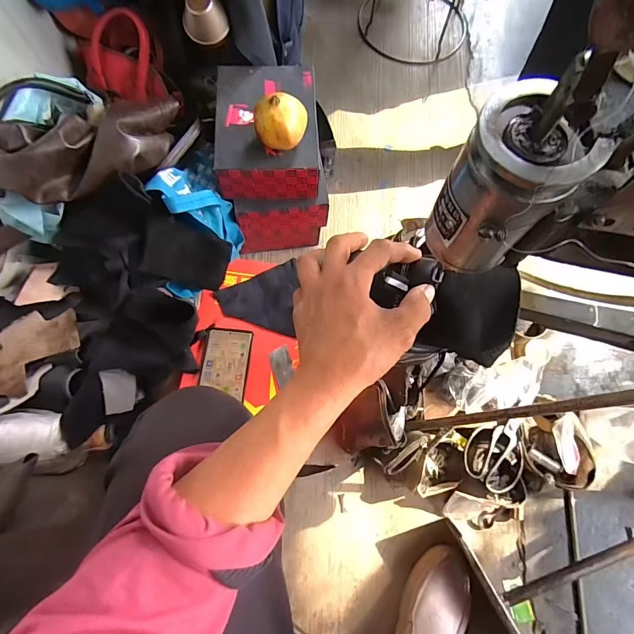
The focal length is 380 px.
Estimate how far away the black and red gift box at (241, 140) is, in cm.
65.1
